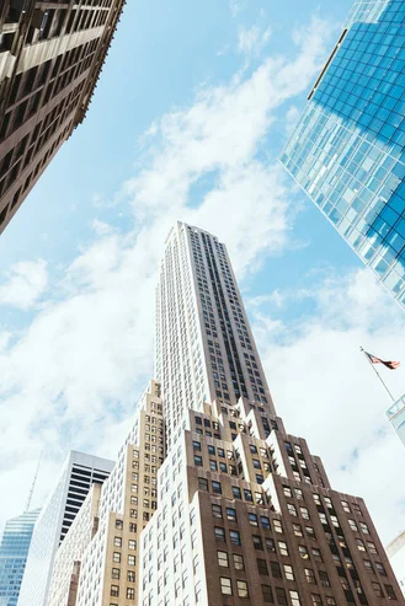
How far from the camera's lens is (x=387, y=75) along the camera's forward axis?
6364 cm

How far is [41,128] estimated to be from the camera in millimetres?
44709

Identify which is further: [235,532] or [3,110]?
[235,532]

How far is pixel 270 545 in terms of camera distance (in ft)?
218

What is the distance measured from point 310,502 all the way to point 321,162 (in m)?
51.5

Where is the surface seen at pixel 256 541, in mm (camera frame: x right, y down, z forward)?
(7233, 31828, 66132)

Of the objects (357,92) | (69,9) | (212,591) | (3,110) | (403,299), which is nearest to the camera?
(3,110)

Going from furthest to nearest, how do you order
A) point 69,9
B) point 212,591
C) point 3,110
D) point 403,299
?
point 212,591 → point 403,299 → point 69,9 → point 3,110

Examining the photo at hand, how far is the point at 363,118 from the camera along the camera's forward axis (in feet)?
211

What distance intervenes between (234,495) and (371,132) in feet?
179

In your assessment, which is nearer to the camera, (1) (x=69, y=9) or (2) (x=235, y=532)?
(1) (x=69, y=9)

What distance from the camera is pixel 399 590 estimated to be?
230ft

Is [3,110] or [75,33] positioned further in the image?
[75,33]

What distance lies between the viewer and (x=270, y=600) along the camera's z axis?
58781 mm

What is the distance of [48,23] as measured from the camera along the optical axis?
32070mm

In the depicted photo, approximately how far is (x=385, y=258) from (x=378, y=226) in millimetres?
4353

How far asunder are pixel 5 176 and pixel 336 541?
66.3 m

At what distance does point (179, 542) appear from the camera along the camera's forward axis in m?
68.0

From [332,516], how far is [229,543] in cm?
2232

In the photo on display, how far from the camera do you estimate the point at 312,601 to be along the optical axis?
6105 cm

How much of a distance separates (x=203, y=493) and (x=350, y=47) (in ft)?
233

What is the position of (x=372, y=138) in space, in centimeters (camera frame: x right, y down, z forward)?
(2040, -1977, 6050)

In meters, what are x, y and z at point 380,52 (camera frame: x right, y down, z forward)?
(24.15, -33.91, 68.45)
